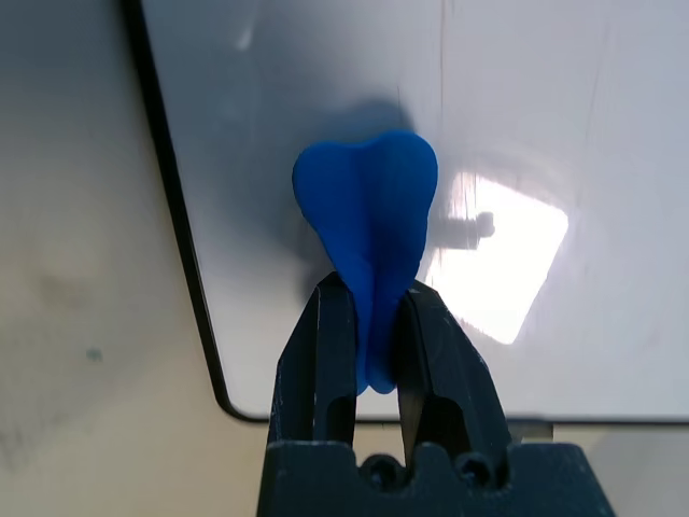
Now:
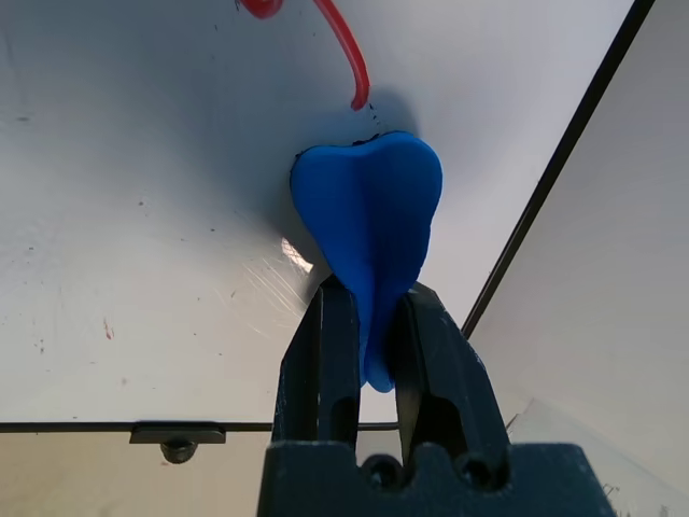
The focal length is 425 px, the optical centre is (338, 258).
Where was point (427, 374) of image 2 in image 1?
on the gripper
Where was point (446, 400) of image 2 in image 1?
on the gripper
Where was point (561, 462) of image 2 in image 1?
on the gripper
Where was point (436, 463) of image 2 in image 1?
on the gripper
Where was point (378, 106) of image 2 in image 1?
moved
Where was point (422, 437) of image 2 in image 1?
on the gripper
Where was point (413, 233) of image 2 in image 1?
moved
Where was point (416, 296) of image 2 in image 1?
on the gripper
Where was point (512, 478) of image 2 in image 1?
on the gripper
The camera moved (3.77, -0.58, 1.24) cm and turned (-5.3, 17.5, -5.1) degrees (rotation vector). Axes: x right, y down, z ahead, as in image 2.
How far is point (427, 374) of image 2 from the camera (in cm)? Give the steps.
Match in image 1: it moves with the camera, so can't triangulate
Estimated depth ≈ 8.2 cm
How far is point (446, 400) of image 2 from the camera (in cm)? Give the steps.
Match in image 1: it moves with the camera, so can't triangulate
Estimated depth ≈ 7.8 cm
